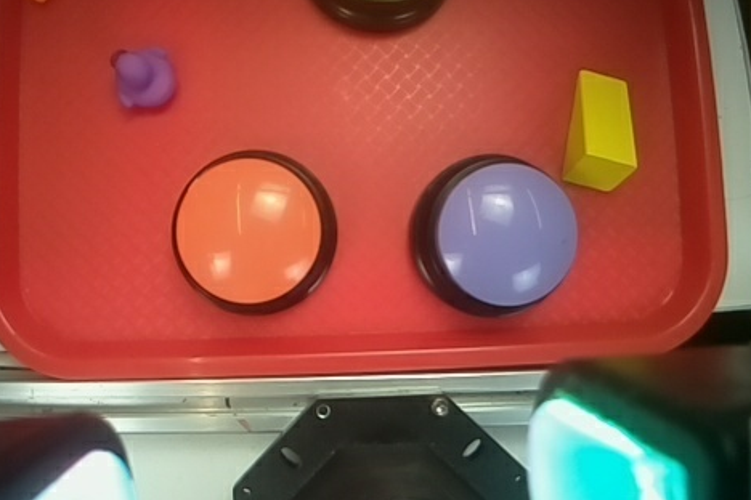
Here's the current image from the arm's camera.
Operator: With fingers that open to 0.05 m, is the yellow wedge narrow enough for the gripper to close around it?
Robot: Yep.
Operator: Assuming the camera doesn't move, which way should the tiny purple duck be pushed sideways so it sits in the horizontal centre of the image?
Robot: right
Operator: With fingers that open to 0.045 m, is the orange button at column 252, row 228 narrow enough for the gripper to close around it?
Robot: Nope.
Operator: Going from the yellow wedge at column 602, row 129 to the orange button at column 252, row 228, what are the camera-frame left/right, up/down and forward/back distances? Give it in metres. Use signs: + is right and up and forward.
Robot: (-0.180, -0.054, -0.024)
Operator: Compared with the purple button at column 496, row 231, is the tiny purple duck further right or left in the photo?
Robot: left
